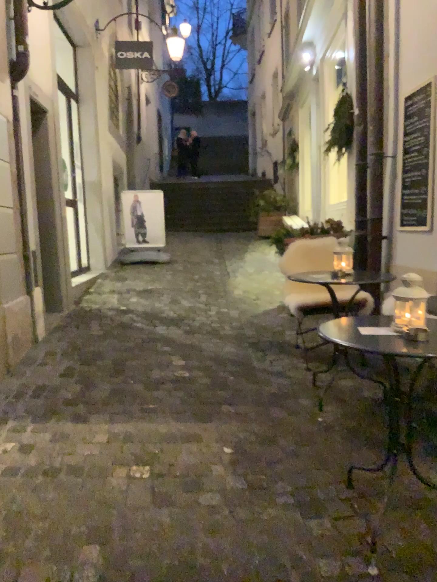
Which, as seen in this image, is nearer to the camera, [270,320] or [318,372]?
[318,372]

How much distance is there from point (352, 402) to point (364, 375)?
374 millimetres

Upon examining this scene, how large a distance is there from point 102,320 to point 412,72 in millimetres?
3198

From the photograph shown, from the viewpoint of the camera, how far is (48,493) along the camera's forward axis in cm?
202

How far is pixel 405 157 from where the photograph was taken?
3482mm

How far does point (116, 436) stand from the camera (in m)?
2.47

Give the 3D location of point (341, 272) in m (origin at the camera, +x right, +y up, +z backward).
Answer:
(0.78, 0.07, -3.06)

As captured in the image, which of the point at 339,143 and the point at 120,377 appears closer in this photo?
the point at 120,377

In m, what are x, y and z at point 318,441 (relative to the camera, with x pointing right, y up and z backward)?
(0.51, -0.78, -2.44)

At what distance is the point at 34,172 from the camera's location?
444cm

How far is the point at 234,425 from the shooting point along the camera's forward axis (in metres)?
2.62

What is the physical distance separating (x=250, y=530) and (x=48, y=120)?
4028 mm

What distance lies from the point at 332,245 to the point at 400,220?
1.85 feet

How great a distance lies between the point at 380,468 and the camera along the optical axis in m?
2.16

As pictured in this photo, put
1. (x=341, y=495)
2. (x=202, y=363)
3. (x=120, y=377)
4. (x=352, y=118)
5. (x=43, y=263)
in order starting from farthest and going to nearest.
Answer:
1. (x=43, y=263)
2. (x=352, y=118)
3. (x=202, y=363)
4. (x=120, y=377)
5. (x=341, y=495)

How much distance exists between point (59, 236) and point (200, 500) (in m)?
3.39

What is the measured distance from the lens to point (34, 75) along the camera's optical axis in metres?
4.20

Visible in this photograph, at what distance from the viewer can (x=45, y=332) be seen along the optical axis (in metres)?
4.12

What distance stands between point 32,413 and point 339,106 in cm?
387

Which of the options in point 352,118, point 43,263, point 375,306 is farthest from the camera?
point 43,263

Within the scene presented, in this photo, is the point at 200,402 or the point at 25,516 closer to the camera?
the point at 25,516

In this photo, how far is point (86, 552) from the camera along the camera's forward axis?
1.70 metres

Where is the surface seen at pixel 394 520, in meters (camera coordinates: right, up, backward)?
(0.67, -0.90, -1.85)
